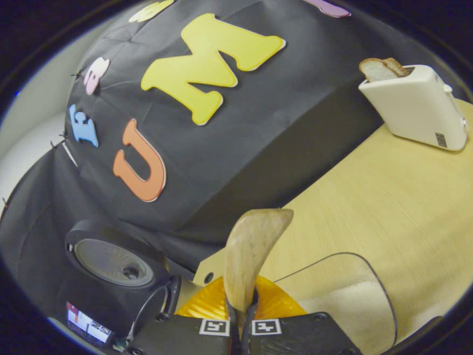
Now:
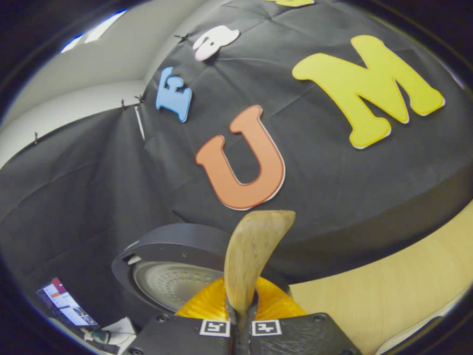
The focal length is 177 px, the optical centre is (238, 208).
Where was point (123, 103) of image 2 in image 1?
[52, 144]
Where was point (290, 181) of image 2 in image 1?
[169, 169]
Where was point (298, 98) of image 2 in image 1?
[153, 103]
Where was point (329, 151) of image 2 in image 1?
[185, 136]
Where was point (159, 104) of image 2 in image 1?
[77, 137]
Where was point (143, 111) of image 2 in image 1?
[70, 145]
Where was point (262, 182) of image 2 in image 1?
[154, 175]
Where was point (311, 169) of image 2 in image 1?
[179, 155]
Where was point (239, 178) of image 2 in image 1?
[141, 177]
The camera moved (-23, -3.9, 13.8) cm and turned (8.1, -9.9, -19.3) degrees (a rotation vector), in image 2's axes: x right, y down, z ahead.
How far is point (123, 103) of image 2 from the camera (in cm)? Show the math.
Same point in image 1: (52, 144)
Lens distortion: too large to triangulate
Depth: about 80.2 cm
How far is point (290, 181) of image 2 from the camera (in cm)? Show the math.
Same point in image 1: (169, 169)
Lens distortion: too large to triangulate
Depth: about 48.5 cm
